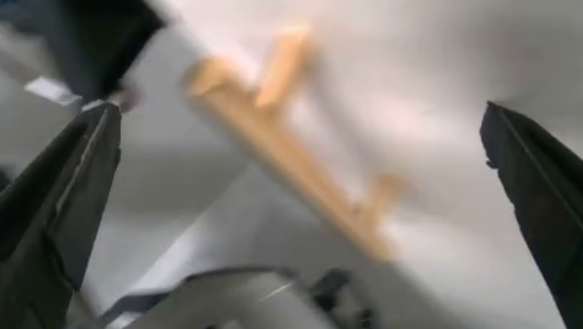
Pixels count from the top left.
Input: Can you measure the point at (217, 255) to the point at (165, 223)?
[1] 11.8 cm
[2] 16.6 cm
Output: [1]
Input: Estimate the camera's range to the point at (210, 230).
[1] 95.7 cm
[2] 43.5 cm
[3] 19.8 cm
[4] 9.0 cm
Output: [1]
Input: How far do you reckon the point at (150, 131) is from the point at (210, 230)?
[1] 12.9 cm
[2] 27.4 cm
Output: [2]
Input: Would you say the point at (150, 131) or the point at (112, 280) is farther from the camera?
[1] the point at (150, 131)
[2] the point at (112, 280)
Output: [2]
